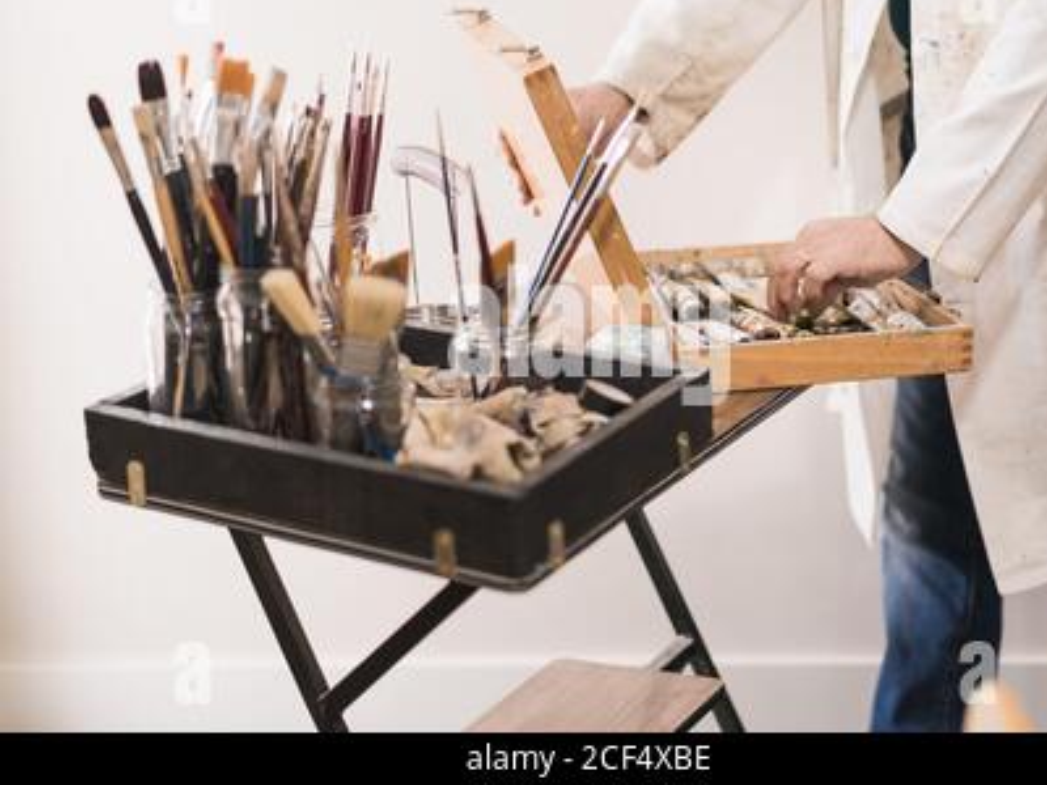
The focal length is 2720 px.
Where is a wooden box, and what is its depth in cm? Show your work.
Pixel: (401, 493)
Endpoints: (98, 482), (705, 446)
Span in the image = √((705 - 98)² + (482 - 446)²) = 608 px
Actual span ≈ 53.0 cm
Depth = focal length · actual span / span in the image = 2720 · 53.0 / 608 = 237.1 cm
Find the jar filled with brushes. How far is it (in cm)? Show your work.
Pixel: (352, 362)
Endpoints: (291, 273), (380, 456)
Span in the image = √((380 - 291)² + (456 - 273)²) = 203 px
Actual span ≈ 17.8 cm
Depth = focal length · actual span / span in the image = 2720 · 17.8 / 203 = 238.5 cm
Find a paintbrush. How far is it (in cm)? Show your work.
Pixel: (176, 174)
Endpoints: (147, 61), (205, 286)
Span in the image = √((205 - 147)² + (286 - 61)²) = 232 px
Actual span ≈ 21.0 cm
Depth = focal length · actual span / span in the image = 2720 · 21.0 / 232 = 246.2 cm
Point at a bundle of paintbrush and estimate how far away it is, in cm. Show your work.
Pixel: (242, 228)
Endpoints: (231, 422), (247, 66)
Span in the image = √((247 - 231)² + (422 - 66)²) = 356 px
Actual span ≈ 32.1 cm
Depth = focal length · actual span / span in the image = 2720 · 32.1 / 356 = 245.3 cm
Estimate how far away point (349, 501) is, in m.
2.34
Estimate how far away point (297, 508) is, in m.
2.38
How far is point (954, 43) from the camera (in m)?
2.98
